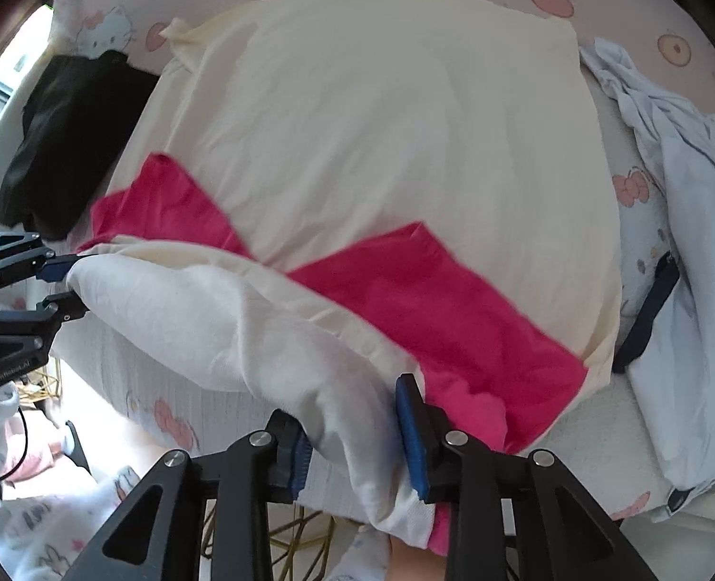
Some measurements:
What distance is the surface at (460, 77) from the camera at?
Estimated at 15.6 centimeters.
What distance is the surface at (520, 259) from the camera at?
Estimated at 14.0 centimeters.
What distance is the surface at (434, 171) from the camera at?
Estimated at 14.6 centimeters.
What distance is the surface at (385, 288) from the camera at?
Estimated at 15.0 centimeters.
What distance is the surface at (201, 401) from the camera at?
Estimated at 15.7 centimeters.
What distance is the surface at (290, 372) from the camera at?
Estimated at 8.7 centimeters.
